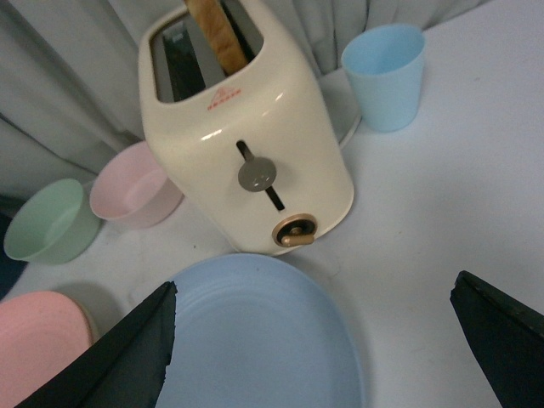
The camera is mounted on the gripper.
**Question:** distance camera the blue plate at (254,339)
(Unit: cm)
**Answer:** 28.2 centimeters

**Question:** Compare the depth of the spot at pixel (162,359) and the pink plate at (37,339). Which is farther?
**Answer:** the pink plate at (37,339)

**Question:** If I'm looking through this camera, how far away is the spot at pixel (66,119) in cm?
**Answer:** 41.1 centimeters

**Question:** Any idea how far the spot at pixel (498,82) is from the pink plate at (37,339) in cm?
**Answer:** 55.6 centimeters

